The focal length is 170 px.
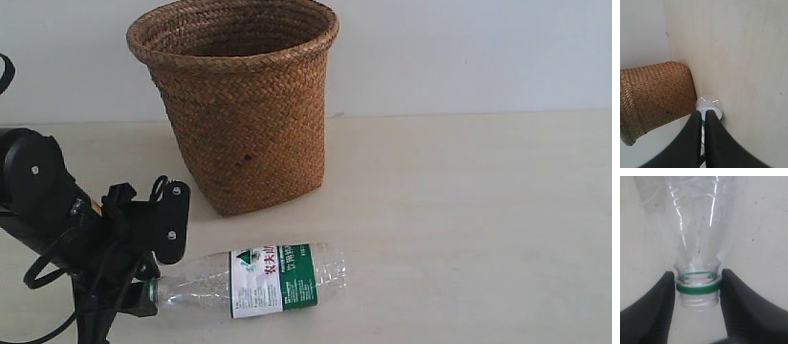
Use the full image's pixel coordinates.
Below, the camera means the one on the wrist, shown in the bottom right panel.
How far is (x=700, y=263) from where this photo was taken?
0.13 meters

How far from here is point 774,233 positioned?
0.12m

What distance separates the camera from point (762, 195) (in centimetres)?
11.8

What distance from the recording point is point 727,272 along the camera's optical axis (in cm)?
11.4

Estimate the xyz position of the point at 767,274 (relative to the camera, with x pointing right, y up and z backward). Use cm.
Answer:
(4.7, -1.1, -13.0)

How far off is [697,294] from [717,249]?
0.04m

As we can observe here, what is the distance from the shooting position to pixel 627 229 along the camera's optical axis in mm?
147

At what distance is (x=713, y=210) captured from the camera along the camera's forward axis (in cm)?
12.4

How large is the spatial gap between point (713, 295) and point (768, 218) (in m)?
0.06

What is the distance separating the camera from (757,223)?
123 millimetres

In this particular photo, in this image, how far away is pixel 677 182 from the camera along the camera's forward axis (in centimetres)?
12.2

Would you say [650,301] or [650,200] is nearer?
[650,301]

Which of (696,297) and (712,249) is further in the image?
(712,249)

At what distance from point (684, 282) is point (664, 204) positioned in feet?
0.20

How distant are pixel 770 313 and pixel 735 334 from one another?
1.13 inches

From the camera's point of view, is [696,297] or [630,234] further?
[630,234]

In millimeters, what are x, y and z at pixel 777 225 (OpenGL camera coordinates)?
(50, 23, -120)

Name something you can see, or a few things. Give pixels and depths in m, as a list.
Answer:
- bottle [689, 218]: 0.128 m
